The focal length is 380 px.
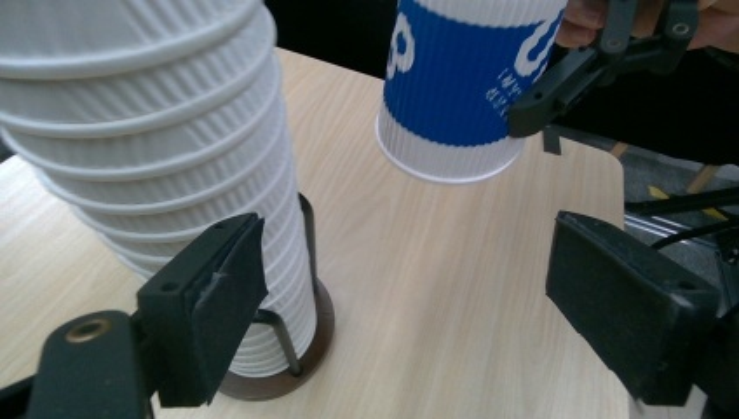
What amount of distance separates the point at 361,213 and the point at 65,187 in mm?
279

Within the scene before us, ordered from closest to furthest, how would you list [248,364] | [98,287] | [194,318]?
1. [194,318]
2. [248,364]
3. [98,287]

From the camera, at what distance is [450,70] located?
137 millimetres

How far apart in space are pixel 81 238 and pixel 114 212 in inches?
11.32

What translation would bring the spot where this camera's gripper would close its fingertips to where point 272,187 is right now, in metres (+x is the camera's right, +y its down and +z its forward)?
(-0.045, -0.015, 0.023)

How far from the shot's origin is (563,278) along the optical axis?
0.270 ft

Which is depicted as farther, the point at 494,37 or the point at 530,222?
the point at 530,222

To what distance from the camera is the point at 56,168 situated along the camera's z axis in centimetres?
9.6

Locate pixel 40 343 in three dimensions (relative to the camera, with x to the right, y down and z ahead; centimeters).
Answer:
(-24.2, 9.8, 27.6)

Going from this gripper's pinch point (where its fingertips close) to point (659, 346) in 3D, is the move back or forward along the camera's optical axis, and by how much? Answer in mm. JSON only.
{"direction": "back", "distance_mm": 54}

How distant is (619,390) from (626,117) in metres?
1.206

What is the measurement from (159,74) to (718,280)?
1.525 m

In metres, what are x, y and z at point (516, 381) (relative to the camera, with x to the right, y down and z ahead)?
(0.112, 0.132, 0.289)

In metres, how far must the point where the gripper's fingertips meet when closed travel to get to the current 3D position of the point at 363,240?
0.243

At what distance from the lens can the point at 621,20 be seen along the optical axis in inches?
5.89

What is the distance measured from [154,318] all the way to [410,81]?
0.122 metres

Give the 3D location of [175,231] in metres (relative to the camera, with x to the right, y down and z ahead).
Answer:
(-0.063, 0.007, 0.122)

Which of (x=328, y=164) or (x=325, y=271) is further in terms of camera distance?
(x=328, y=164)

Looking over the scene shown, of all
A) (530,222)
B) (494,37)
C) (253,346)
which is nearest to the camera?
(494,37)

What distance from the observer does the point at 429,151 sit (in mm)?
166

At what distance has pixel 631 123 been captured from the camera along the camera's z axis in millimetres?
1223

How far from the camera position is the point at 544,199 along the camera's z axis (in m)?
0.407

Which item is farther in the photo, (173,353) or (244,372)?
(244,372)

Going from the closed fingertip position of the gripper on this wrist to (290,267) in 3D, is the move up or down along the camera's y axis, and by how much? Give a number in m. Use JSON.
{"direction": "down", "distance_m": 0.021}

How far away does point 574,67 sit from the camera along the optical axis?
148 millimetres

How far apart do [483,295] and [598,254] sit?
27.2cm

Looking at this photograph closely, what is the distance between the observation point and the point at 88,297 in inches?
11.80
